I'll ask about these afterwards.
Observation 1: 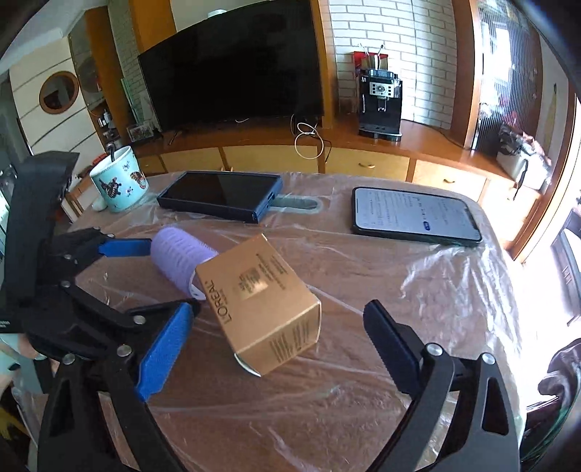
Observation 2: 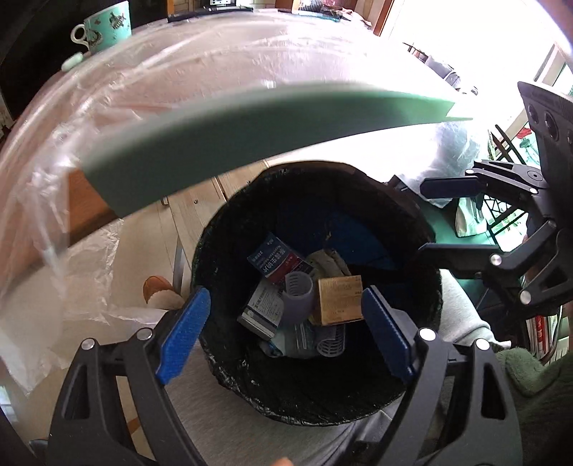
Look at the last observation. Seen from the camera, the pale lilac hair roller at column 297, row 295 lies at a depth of 270 mm.
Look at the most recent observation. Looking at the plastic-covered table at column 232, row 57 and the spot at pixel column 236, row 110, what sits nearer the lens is the spot at pixel column 236, row 110.
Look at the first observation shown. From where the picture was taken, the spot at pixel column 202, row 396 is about 117 mm away.
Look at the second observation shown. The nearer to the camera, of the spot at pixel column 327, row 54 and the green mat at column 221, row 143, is the green mat at column 221, row 143.
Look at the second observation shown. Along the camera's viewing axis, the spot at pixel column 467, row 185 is 135 mm out.
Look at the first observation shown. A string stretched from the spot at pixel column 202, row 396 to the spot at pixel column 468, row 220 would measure 288 mm.
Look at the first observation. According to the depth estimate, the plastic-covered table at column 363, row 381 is 112 mm from the camera.
